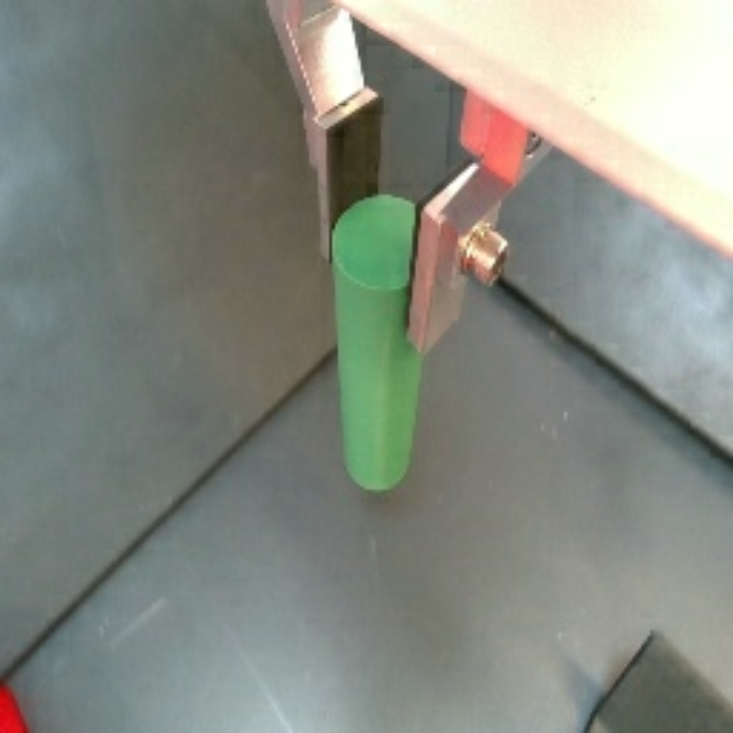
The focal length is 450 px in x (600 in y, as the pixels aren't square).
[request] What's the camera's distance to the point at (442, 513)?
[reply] Around 0.256 m.
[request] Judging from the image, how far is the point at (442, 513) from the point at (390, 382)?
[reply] I'd say 0.120 m.
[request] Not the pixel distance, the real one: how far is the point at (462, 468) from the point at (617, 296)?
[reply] About 0.136 m.
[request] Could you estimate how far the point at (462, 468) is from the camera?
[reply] The point at (462, 468) sits about 0.270 m away.
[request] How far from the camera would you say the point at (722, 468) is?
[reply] Around 0.268 m.
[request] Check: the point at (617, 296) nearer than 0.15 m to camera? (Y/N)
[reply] N.
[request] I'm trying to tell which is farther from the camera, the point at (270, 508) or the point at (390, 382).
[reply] The point at (270, 508) is more distant.
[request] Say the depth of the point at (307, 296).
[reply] Around 0.290 m.
